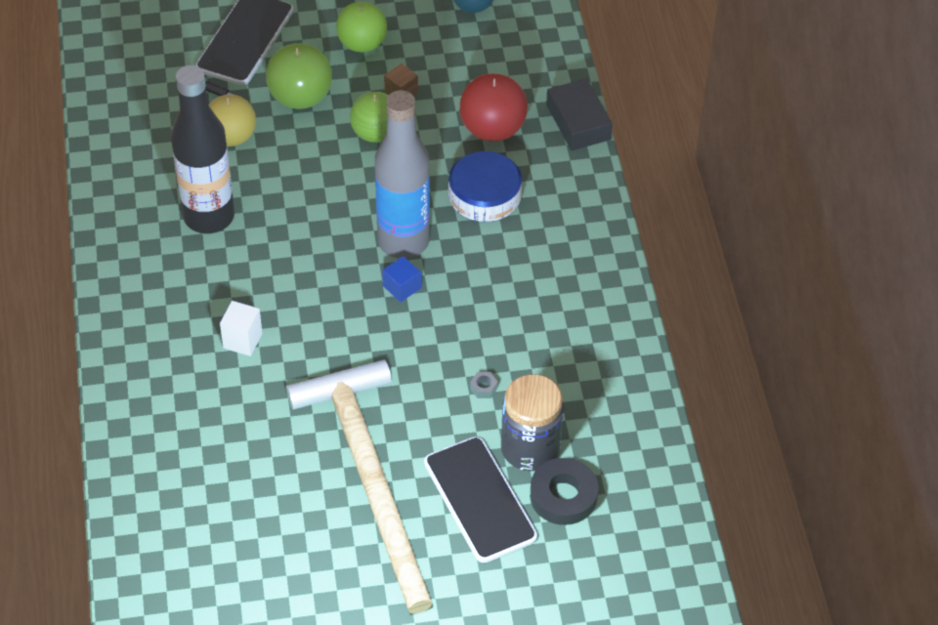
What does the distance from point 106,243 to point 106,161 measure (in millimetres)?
125

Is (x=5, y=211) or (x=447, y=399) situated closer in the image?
(x=447, y=399)

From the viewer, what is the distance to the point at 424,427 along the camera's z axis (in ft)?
7.358

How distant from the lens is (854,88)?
2679 mm

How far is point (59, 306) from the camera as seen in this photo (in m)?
3.436

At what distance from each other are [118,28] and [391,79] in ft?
1.182

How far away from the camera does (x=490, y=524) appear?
2.160 meters

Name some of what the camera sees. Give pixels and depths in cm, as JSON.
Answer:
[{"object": "cube", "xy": [401, 80], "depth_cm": 251.0}, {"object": "can", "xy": [485, 187], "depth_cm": 240.2}]

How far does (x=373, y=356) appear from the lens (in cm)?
229.8

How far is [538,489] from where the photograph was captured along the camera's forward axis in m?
2.174

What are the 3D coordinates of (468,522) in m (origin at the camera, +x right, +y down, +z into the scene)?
(-0.001, 0.218, 2.161)

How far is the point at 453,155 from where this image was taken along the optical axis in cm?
247.7

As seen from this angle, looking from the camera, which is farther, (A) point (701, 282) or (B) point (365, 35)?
(A) point (701, 282)

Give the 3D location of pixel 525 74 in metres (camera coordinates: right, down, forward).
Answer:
(0.069, -0.291, 2.558)

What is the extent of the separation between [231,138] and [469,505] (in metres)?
0.563

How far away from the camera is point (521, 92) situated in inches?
96.74

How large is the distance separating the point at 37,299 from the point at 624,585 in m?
1.605

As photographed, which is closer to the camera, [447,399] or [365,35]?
[447,399]
